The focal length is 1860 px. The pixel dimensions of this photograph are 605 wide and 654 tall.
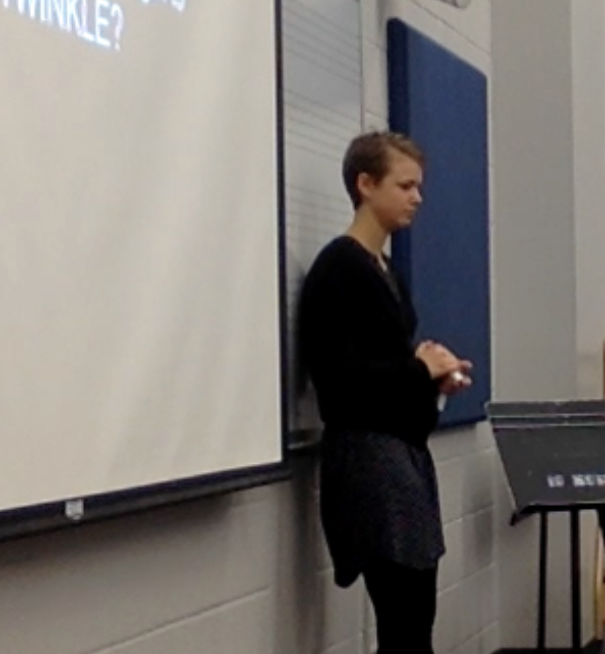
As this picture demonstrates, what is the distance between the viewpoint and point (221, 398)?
10.8ft

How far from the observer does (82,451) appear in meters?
2.72

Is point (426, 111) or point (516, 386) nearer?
point (426, 111)

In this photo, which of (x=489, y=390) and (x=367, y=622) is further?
(x=489, y=390)

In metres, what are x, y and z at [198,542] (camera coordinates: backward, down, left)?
(-3.37, 0.39, 0.19)

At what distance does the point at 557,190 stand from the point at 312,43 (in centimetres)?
227

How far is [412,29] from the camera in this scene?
506 cm

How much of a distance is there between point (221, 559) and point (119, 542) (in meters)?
0.51

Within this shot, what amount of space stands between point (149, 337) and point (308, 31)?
1.36 meters

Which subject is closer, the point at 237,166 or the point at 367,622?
the point at 237,166

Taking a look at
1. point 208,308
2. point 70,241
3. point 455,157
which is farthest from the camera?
point 455,157

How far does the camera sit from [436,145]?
5.32 m

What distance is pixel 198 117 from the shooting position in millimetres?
3205

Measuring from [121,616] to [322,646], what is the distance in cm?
121

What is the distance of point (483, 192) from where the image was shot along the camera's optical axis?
5957 mm

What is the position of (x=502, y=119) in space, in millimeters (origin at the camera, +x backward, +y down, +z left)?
(-6303, -701, -673)

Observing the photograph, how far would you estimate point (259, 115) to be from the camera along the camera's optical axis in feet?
11.6

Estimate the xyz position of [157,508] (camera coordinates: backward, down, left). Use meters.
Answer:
(-3.07, 0.30, 0.24)

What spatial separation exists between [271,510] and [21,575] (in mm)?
1208

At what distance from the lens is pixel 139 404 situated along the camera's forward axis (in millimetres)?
2937

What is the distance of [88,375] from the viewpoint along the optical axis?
2738 mm

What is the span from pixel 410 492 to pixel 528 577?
2414 mm

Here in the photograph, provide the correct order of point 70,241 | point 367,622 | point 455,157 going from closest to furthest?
point 70,241 → point 367,622 → point 455,157
